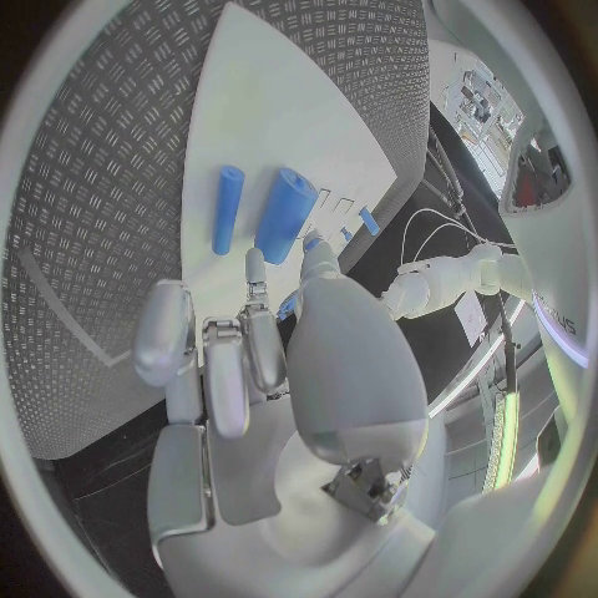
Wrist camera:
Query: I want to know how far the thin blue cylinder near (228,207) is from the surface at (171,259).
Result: 5.8 cm
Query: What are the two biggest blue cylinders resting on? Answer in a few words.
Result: A white board
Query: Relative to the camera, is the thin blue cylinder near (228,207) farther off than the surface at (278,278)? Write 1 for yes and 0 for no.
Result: 0
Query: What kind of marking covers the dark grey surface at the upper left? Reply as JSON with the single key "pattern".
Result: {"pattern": "groups of short parallel dashes in alternating directions"}
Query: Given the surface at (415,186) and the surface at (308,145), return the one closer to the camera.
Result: the surface at (308,145)
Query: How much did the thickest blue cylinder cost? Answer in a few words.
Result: Can't tell from the photo
